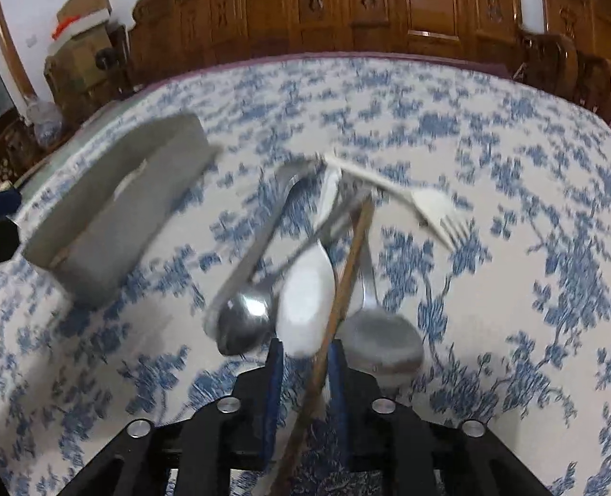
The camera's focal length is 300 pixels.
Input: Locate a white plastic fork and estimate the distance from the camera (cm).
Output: (431, 205), 17 cm
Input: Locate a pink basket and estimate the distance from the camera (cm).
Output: Not found.
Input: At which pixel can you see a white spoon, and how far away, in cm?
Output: (307, 299), 15 cm
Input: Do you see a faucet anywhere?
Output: No.
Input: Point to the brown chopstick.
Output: (340, 299)
